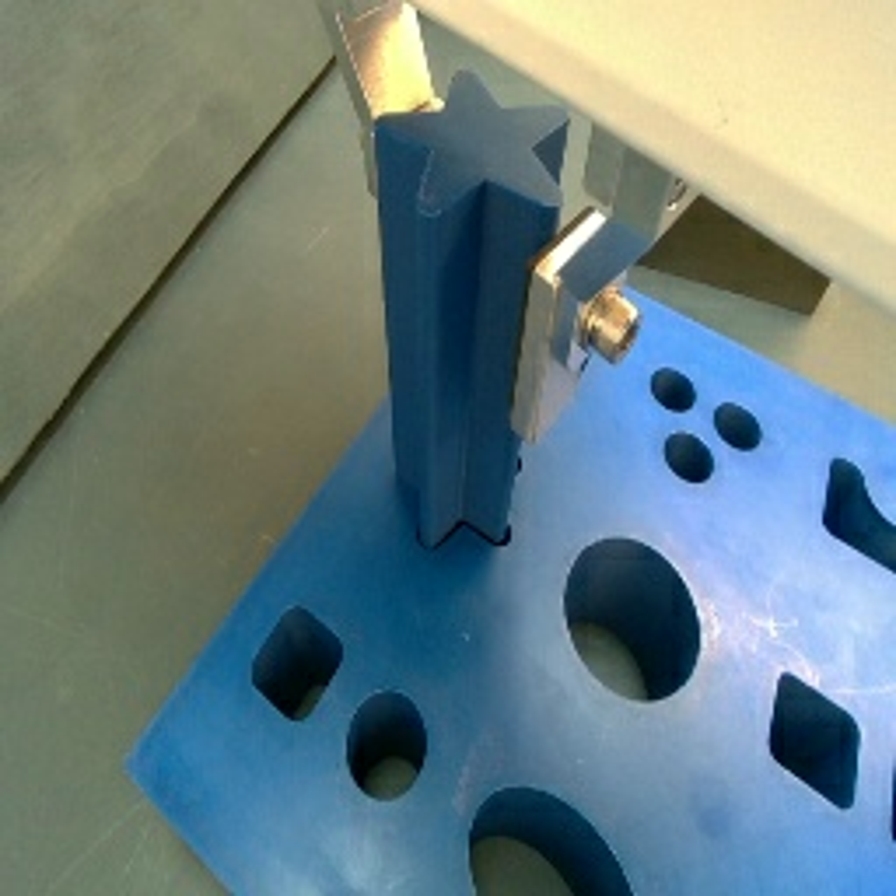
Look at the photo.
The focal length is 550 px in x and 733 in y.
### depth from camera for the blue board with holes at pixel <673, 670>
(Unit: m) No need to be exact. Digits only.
0.19

